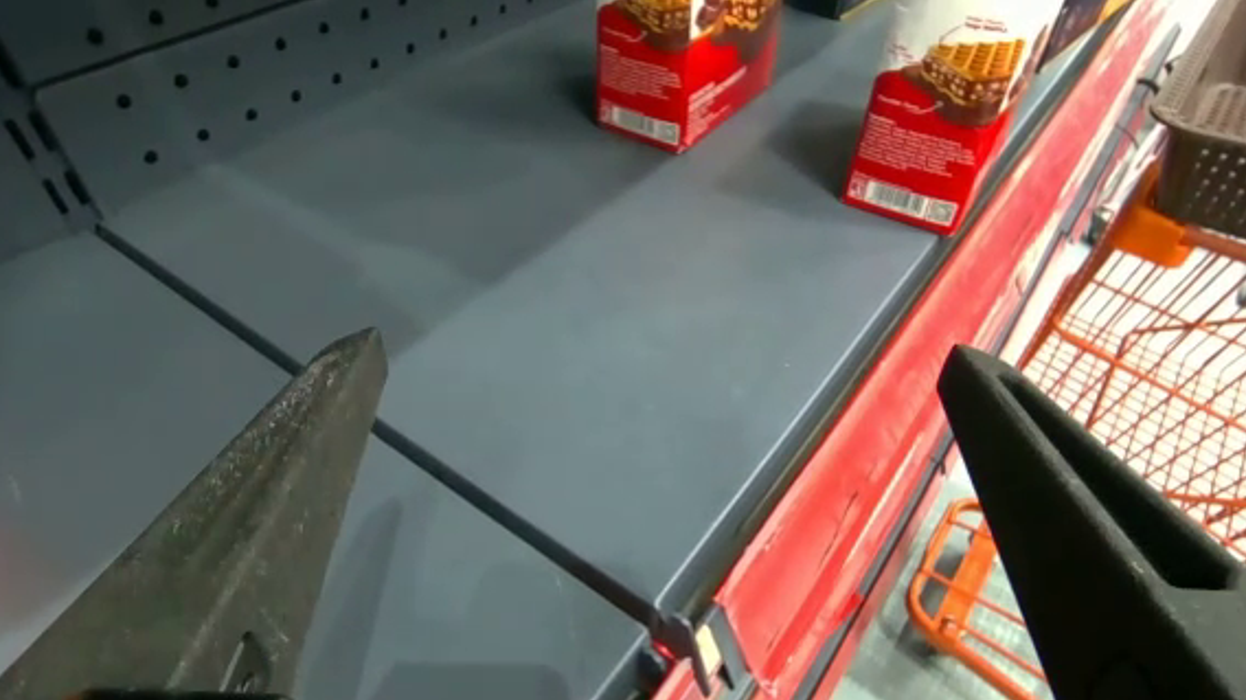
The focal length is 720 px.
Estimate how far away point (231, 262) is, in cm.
25.9
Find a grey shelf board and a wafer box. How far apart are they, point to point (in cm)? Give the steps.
Grey shelf board: pixel (632, 301), depth ≈ 24.8 cm
Wafer box: pixel (964, 51), depth ≈ 25.6 cm
Difference across the image ≈ 15.0 cm
Depth difference = 25.6 − 24.8 = 0.8 cm
Total distance = √(difference across the image² + depth difference²) = √(15.0² + 0.8²) = 15.0 cm
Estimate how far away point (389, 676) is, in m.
0.16
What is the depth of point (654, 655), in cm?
17.8
